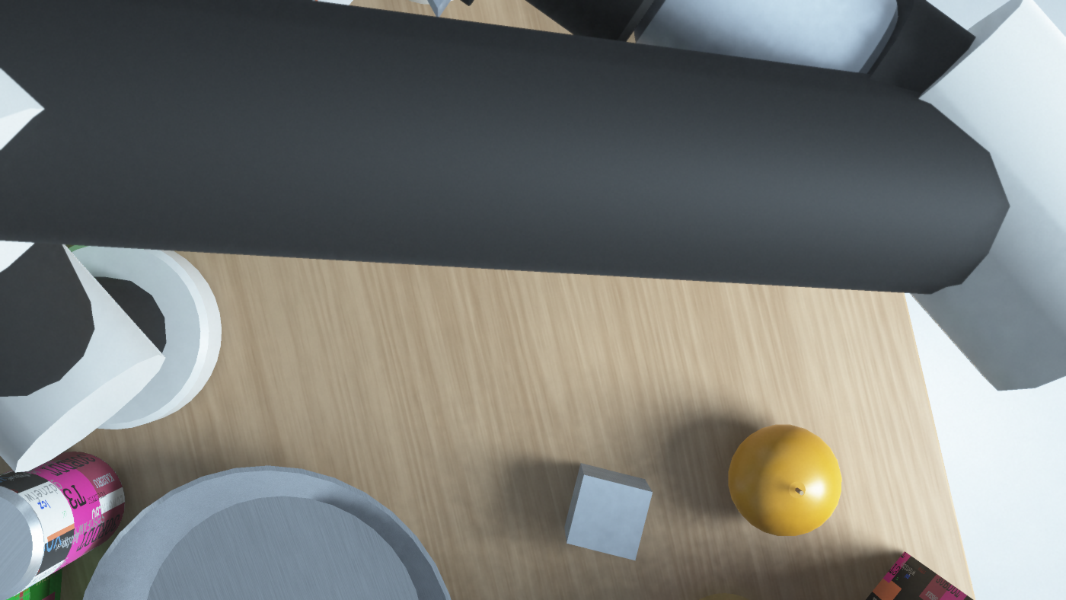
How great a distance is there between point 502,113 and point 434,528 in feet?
1.529

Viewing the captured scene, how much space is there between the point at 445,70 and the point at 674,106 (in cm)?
6.5

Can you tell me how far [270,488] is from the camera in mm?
670

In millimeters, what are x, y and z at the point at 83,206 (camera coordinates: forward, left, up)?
(252, 109, 23)

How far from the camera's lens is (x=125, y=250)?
65.1cm

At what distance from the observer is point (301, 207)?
10.40 inches

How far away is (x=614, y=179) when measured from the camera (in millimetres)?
282

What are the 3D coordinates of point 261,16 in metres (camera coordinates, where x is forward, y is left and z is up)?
(0.260, 0.068, 0.071)

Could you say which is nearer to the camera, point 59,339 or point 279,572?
point 59,339

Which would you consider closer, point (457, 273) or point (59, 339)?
point (59, 339)

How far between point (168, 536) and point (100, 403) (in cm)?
16.6

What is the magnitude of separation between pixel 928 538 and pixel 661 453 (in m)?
0.186

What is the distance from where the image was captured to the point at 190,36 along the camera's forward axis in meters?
0.251

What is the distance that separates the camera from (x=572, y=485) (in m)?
0.688

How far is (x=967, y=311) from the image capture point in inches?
13.54

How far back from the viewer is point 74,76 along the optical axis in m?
0.240

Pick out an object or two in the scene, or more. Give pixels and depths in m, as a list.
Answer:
- cube (608, 512): 0.644 m

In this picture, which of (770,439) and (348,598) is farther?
(348,598)
